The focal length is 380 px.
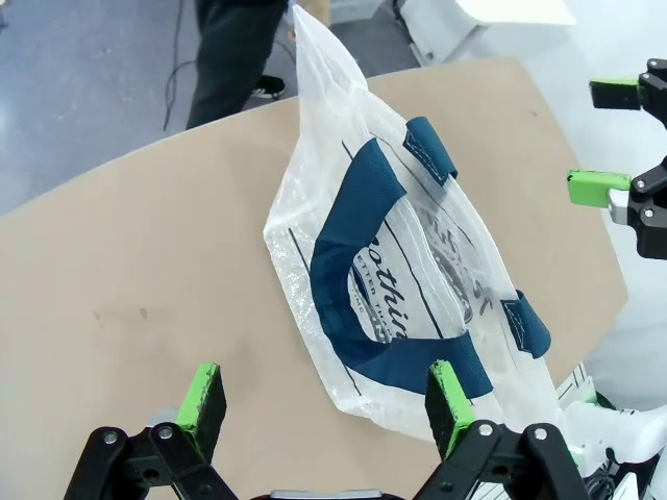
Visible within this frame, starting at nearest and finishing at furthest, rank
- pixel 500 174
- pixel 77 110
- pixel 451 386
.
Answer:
pixel 451 386, pixel 500 174, pixel 77 110

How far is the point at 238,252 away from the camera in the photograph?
45.5 cm

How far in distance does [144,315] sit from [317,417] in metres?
0.239

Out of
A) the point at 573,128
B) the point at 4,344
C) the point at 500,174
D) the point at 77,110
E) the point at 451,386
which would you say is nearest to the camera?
the point at 451,386

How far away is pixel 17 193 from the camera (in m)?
1.100

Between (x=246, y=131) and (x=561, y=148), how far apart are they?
2.283 feet

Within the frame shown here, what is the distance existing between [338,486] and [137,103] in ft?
5.005

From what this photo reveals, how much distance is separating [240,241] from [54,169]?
4.016ft

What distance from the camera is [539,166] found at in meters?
0.679

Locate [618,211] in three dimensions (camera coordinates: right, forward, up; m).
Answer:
(0.157, 0.159, 0.025)

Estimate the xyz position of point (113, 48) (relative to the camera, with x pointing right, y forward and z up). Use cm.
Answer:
(-97.6, 135.9, 96.6)

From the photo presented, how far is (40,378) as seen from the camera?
13.44 inches

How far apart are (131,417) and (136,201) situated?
261mm

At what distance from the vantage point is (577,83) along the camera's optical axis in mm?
851

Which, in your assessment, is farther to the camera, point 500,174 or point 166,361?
point 500,174

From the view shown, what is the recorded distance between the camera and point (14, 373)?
0.330 m

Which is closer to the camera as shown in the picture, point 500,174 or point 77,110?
point 500,174

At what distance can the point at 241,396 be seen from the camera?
412mm

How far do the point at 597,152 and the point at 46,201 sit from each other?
125.6cm

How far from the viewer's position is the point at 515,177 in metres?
0.642

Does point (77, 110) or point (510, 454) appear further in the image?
point (77, 110)

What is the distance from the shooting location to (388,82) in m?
0.599

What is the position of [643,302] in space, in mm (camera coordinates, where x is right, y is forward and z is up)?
(946, 834, -132)
